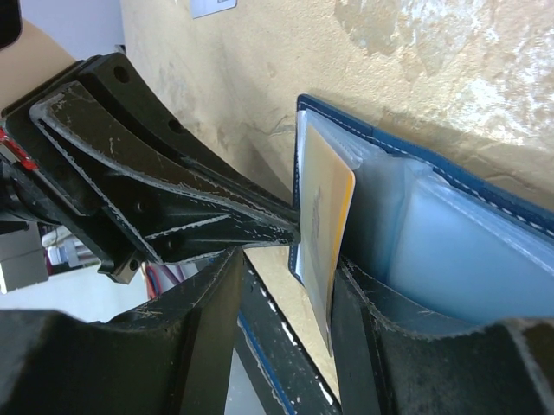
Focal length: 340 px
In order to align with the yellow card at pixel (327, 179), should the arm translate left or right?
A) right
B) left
A)

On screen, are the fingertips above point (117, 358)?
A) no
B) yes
B)

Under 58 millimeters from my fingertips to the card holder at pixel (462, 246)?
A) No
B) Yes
A)

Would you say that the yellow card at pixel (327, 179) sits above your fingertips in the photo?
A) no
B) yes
B)

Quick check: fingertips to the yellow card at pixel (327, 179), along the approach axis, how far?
11 millimeters

